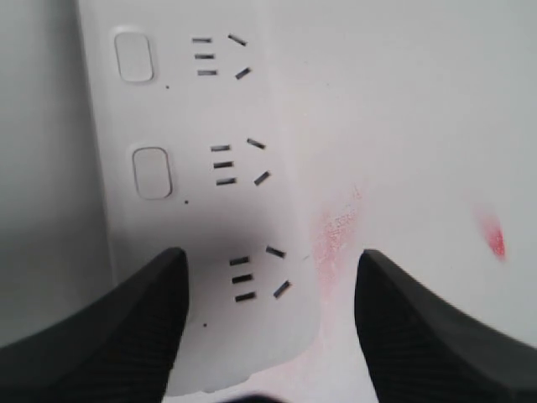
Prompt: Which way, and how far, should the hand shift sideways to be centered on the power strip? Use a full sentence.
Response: The left/right displacement of the power strip relative to the tool tip is 2.2 centimeters left.

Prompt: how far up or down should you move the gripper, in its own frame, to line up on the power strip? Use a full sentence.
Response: Aligning the fingers with the power strip, as seen in the wrist camera, takes a vertical move of 1.2 centimeters up.

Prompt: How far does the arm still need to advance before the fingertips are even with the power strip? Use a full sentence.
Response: In the gripper's forward direction, the gap from the tips to the power strip measures 3.5 centimeters.

